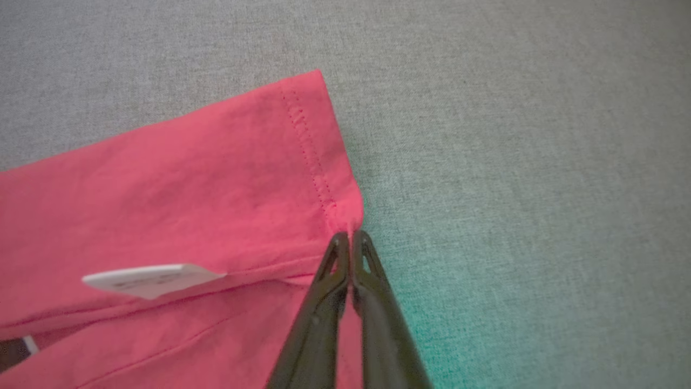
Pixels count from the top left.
Between point 510,24 and point 526,204, the more distant from the lens is point 510,24.
The camera sees point 617,101 at a depth of 14.5 cm.
The distance separating point 617,101 and point 549,57 is roughly 4.6 cm.
Measured from the camera, point 447,102 is 14.0 cm away.
The distance from the camera to point 549,57 comes out to 15.1 cm.
The picture puts point 490,24 at a depth of 15.6 cm.
